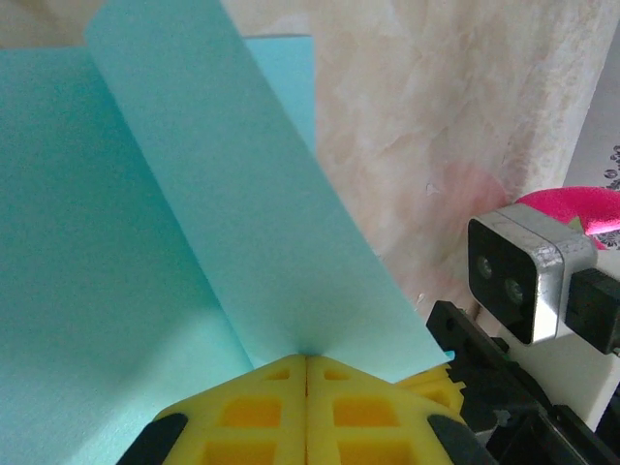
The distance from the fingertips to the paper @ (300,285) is 2.9 cm.
